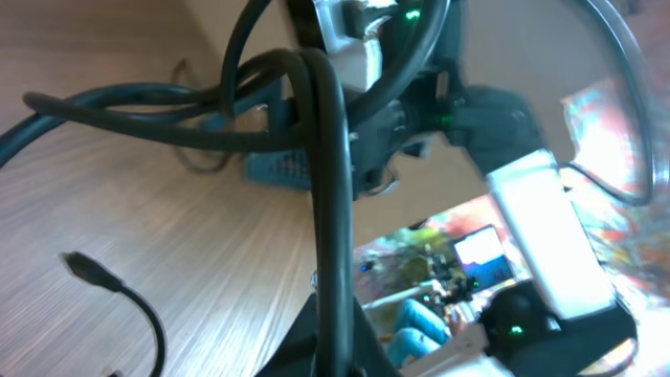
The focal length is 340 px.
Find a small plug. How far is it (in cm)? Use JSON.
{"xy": [85, 267], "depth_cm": 35.2}
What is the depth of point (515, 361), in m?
0.34
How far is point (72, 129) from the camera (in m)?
0.40
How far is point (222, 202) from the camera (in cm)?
59.5
